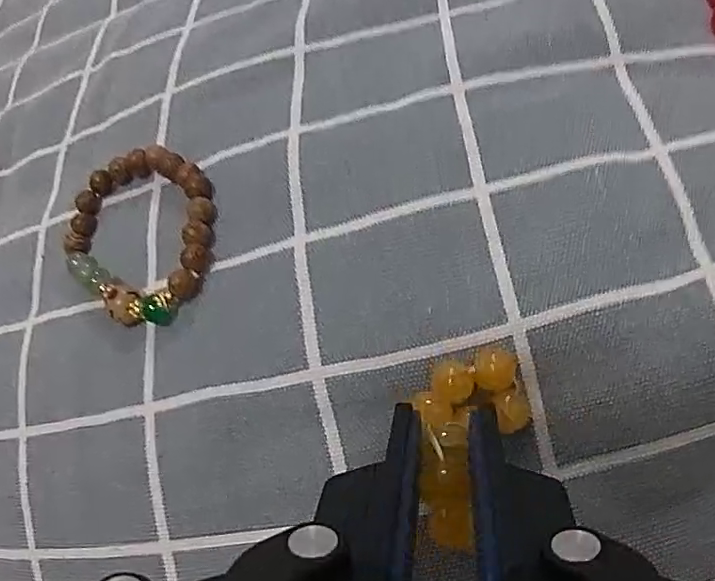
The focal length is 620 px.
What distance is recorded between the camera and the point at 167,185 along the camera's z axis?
0.19m

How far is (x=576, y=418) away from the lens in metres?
0.13

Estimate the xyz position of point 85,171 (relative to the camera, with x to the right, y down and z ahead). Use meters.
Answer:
(-0.100, -0.042, 0.206)

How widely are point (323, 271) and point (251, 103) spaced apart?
69 millimetres

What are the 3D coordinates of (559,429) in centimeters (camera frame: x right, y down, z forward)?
(4.5, 3.2, 13.2)

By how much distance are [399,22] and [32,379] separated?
0.17 meters

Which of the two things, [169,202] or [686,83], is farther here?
[169,202]

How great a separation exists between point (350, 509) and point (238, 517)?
0.07 meters

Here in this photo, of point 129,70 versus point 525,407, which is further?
point 129,70

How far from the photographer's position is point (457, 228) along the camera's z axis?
155mm

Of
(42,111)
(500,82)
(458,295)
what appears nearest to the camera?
(458,295)

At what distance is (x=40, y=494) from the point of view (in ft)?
0.53

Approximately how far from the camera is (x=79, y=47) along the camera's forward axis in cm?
24.4

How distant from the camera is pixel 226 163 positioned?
18.5cm

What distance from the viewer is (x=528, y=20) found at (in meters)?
0.18

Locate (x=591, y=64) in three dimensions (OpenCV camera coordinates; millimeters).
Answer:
(68, -67, 164)

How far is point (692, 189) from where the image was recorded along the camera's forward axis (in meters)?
0.14

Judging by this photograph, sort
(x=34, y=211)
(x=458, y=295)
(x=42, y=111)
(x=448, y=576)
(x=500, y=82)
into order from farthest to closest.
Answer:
(x=42, y=111)
(x=34, y=211)
(x=500, y=82)
(x=458, y=295)
(x=448, y=576)

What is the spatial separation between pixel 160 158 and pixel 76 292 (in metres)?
0.05

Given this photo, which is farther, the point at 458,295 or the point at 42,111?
the point at 42,111

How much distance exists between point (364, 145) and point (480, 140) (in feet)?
0.11

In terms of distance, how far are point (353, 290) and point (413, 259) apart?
1.7 centimetres

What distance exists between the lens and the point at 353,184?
0.551ft
